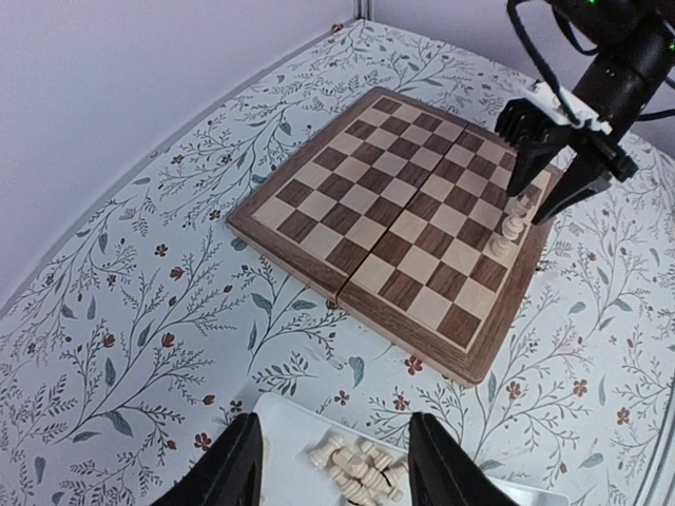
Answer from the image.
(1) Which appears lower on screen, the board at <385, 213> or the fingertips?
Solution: The fingertips are lower in the 2D image.
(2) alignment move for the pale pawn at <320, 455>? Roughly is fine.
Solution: 1cm left and 17cm down in the end effector's frame.
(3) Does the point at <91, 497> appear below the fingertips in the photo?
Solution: Yes.
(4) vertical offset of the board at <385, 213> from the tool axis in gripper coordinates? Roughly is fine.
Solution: In the gripper's frame, the vertical correction needed to align with the board at <385, 213> is 3cm down.
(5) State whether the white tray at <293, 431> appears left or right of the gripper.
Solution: Going by the photo, left.
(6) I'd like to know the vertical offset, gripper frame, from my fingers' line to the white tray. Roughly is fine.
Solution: Looks like 17cm down.
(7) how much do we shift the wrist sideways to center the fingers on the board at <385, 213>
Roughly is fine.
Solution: 5cm right, roughly.
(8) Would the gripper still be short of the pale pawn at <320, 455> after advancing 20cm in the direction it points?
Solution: No.
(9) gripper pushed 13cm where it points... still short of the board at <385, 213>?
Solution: Yes.
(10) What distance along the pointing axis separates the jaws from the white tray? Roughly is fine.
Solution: 12cm.
